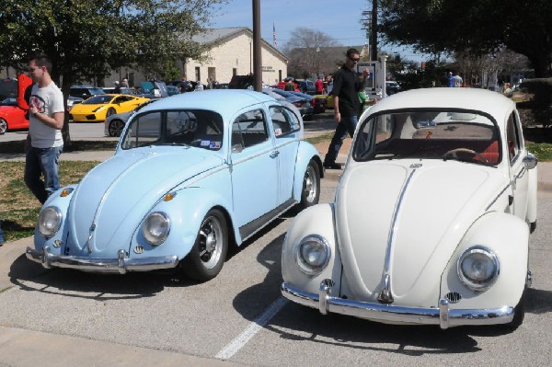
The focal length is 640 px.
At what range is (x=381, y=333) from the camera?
4.61 meters

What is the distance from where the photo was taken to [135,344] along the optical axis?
4582mm

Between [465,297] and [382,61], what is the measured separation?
18.5 metres

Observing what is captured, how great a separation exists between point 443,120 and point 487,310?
229 centimetres

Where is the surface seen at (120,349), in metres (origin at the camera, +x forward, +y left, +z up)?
(4.49, 1.08, -1.16)

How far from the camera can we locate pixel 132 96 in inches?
1149

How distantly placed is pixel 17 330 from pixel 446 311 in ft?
10.4

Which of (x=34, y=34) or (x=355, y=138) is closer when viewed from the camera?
(x=355, y=138)

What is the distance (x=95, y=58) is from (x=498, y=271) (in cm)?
1265

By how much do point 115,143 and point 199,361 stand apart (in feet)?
47.5

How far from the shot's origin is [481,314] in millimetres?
4117

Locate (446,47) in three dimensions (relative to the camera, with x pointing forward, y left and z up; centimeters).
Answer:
(2403, -636, 508)

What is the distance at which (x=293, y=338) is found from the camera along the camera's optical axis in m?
4.59

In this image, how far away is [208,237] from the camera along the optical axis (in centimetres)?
588

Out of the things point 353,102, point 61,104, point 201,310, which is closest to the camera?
point 201,310

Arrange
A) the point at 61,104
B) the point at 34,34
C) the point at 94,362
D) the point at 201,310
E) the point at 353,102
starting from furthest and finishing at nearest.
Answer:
the point at 34,34 > the point at 353,102 > the point at 61,104 > the point at 201,310 > the point at 94,362

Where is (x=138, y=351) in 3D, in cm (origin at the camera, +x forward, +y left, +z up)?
(445, 95, -116)

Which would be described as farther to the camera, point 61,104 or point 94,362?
point 61,104

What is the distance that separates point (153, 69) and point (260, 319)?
12502 mm

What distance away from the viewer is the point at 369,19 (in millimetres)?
29797

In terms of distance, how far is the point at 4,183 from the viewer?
427 inches

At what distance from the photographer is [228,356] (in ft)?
14.2

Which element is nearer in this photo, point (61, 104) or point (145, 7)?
point (61, 104)
